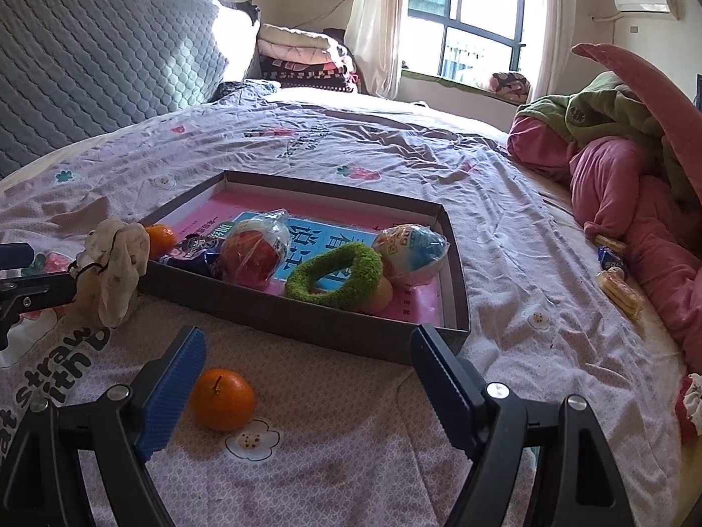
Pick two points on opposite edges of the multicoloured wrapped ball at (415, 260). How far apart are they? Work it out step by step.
Real size ≈ 4.9 cm
Edges: (403, 224), (423, 284)
Size in pixels = sqrt((423 - 403)^2 + (284 - 224)^2) = 63 px
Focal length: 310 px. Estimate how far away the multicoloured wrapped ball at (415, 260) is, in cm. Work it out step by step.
Distance = focal length * real size / size in pixels = 310 * 4.9 / 63 = 24.1 cm
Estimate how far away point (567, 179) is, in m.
0.625
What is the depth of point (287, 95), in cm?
127.5
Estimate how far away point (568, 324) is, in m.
0.218
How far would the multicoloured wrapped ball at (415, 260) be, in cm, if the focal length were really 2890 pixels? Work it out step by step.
Distance = focal length * real size / size in pixels = 2890 * 4.9 / 63 = 224.8 cm
